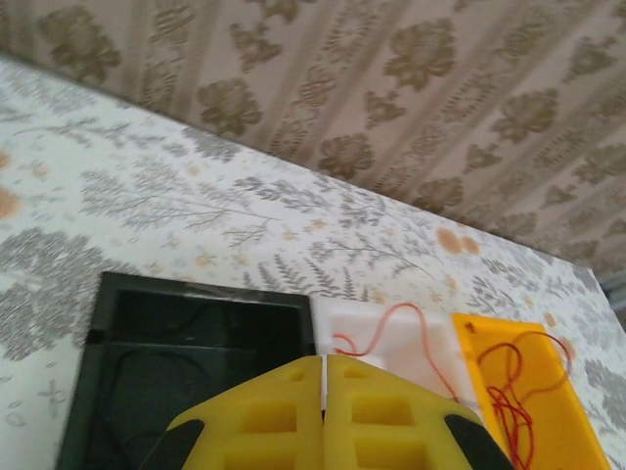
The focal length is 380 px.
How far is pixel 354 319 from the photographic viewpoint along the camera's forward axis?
0.256m

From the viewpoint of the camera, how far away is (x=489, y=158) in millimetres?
447

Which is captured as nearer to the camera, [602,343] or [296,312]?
[296,312]

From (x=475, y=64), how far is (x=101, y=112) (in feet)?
1.146

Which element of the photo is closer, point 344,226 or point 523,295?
point 344,226

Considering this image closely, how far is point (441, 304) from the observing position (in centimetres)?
41.7

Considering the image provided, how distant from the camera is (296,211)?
0.388m

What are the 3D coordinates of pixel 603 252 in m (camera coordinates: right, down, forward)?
(0.456, 0.026, 0.599)

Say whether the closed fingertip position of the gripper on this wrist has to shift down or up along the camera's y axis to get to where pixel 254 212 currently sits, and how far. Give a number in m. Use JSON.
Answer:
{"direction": "up", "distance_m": 0.056}

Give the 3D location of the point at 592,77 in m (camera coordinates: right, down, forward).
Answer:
(0.269, -0.154, 0.368)

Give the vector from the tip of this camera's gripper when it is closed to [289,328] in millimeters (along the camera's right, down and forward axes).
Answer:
(-19, 23, 144)

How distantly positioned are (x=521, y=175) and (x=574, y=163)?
59 millimetres

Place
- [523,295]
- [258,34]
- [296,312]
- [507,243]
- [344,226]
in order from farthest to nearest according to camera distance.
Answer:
1. [507,243]
2. [523,295]
3. [344,226]
4. [258,34]
5. [296,312]

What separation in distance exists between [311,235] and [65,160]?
0.219m

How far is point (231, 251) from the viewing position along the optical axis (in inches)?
12.85

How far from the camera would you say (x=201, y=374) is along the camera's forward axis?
25.7 cm

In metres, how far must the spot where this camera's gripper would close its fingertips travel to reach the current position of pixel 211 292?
0.132

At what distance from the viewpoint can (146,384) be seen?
0.237m

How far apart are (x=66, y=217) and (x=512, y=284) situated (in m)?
0.505

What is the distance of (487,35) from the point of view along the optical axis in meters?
0.337

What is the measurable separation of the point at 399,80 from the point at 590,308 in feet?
1.530

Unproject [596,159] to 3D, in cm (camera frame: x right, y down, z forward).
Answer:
(33.3, -9.1, 44.8)

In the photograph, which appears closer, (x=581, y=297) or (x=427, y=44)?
(x=427, y=44)

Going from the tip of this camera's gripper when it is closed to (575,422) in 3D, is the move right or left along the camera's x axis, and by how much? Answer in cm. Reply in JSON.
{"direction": "right", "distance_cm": 20.7}

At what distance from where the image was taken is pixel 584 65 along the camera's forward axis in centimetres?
35.8

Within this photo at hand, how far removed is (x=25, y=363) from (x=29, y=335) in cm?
1.7

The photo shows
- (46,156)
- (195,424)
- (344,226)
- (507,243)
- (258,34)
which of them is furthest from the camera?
(507,243)
